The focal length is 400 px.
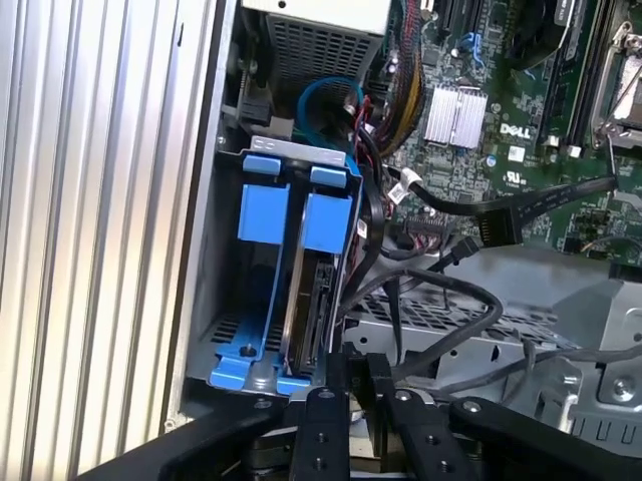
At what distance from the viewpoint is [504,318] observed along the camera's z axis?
0.335 meters

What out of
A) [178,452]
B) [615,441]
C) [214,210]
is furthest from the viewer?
[615,441]

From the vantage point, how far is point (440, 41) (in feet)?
1.013

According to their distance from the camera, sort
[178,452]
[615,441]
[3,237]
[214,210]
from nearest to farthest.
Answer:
1. [178,452]
2. [214,210]
3. [615,441]
4. [3,237]

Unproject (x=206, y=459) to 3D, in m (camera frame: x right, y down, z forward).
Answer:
(-0.027, 0.051, 0.093)

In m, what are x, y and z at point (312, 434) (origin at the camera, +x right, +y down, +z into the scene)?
(-0.002, 0.045, 0.093)

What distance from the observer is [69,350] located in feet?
1.115

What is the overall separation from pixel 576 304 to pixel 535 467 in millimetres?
242

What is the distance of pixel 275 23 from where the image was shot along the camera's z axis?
173 mm

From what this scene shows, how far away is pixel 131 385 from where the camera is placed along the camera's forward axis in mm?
348

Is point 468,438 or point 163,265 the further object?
point 163,265

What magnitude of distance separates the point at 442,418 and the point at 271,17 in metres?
0.166

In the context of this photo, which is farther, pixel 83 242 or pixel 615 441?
pixel 83 242

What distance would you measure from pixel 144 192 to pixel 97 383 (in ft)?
0.568

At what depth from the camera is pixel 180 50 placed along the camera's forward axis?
320 millimetres

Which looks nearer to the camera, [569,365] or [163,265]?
[569,365]

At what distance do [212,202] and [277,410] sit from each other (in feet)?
0.357

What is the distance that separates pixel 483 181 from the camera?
1.068 feet

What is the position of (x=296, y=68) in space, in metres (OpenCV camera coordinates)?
(-0.015, -0.103, 0.230)

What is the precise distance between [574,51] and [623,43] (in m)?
0.057

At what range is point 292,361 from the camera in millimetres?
199

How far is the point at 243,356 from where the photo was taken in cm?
21.8

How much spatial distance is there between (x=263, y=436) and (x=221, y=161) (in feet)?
0.407
